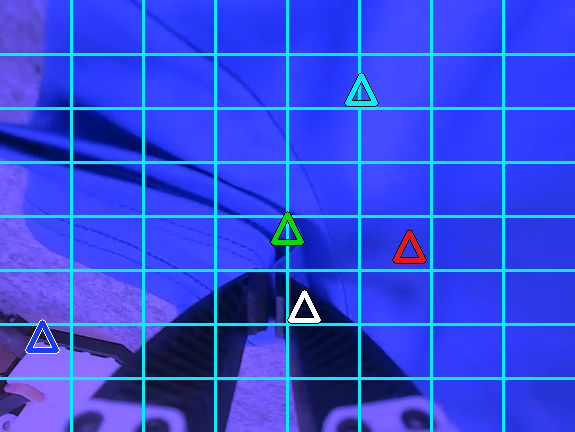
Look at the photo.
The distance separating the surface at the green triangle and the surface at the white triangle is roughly 2.5 cm.
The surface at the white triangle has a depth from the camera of 11.3 cm.
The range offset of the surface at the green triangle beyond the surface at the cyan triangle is 3.0 cm.
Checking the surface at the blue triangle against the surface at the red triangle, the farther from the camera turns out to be the surface at the blue triangle.
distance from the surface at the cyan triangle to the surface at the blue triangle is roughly 23.6 cm
